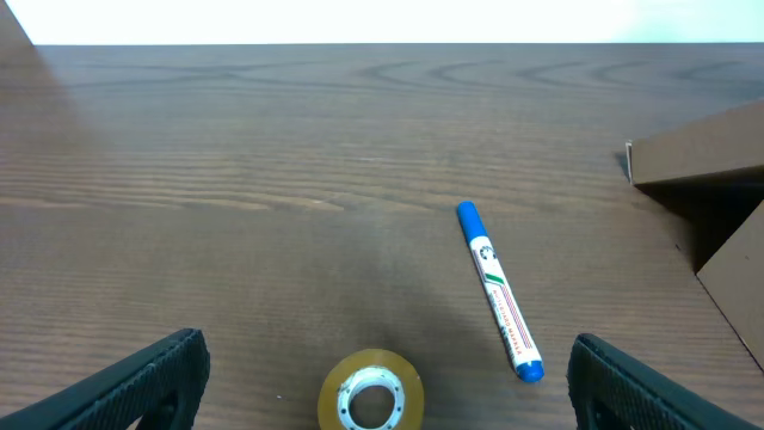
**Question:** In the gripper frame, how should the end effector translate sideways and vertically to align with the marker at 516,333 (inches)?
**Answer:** 3.1 inches right, 3.7 inches down

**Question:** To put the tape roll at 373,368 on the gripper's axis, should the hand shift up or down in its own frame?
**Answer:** Down

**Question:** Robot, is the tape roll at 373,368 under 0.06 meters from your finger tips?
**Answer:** No

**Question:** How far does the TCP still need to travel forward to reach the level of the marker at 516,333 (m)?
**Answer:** Approx. 0.106 meters

